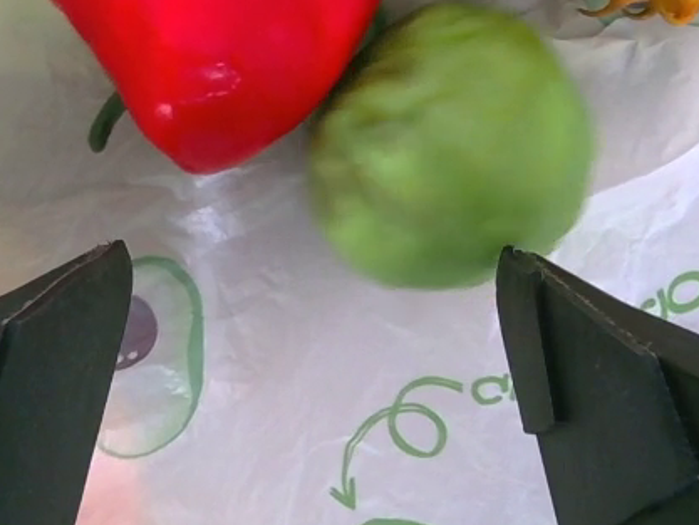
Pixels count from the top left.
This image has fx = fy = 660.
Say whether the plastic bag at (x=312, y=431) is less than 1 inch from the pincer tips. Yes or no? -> No.
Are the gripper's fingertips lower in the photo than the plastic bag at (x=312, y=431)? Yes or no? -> No.
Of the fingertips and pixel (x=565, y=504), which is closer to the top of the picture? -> The fingertips.
